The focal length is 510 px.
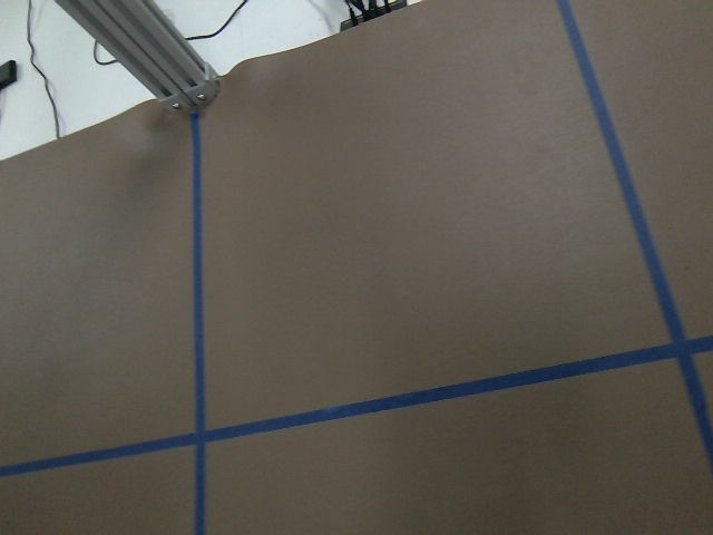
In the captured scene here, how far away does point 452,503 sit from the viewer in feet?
1.20

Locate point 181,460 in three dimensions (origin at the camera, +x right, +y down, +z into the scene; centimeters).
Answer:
(-14.3, 15.9, 41.7)

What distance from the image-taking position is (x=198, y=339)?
0.45 meters

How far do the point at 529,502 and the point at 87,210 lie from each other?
479 mm

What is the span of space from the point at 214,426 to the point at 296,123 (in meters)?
0.29

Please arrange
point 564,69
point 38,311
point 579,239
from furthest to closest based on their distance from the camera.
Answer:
point 38,311, point 564,69, point 579,239

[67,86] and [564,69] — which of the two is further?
[67,86]

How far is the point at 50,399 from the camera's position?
0.46 meters

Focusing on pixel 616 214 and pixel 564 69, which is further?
pixel 564 69

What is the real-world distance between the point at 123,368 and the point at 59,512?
124 millimetres

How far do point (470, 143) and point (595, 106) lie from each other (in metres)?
0.11

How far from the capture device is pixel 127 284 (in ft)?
1.58

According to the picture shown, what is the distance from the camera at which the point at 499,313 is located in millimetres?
402

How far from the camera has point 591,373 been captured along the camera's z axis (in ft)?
1.23

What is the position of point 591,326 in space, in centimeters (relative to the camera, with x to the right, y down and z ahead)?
(17.5, 4.5, 38.5)

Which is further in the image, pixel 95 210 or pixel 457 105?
pixel 95 210

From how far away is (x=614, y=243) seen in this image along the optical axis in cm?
40.0

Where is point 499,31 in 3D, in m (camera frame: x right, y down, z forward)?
(0.135, -0.220, 0.484)

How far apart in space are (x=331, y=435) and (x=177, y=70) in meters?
0.38

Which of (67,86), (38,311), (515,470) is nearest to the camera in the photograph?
(515,470)

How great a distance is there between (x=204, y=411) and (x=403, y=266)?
0.672 feet

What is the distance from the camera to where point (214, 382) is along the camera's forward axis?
433mm

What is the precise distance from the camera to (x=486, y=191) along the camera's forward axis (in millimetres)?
436
